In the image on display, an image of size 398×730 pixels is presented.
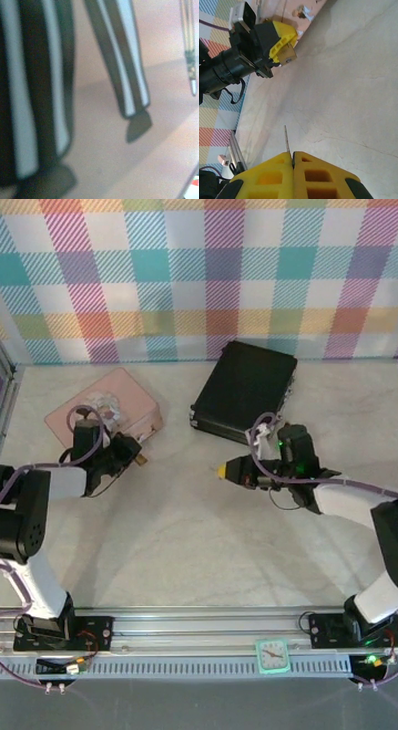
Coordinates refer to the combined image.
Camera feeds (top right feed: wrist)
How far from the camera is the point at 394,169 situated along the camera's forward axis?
0.525 ft

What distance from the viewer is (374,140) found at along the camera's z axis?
18.2cm

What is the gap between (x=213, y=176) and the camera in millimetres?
418

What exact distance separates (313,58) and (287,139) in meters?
0.165

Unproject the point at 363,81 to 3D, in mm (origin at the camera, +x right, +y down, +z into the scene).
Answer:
(81, -22, 206)

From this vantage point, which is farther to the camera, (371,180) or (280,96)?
(280,96)

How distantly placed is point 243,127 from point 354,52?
479mm

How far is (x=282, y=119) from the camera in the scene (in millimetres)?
356

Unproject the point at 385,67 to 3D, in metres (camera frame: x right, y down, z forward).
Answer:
(0.097, -0.036, 0.186)

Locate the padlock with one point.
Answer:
(287, 54)

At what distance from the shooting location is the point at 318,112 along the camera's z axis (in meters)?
0.265

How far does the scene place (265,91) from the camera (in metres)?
0.464

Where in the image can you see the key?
(287,140)

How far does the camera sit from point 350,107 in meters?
0.216

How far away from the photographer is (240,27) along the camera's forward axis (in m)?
0.250

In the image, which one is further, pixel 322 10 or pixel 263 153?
pixel 263 153

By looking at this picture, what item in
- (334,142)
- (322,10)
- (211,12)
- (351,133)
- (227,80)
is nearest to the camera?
(351,133)

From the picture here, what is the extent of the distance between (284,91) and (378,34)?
22.4 centimetres

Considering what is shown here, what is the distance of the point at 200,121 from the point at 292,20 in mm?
589
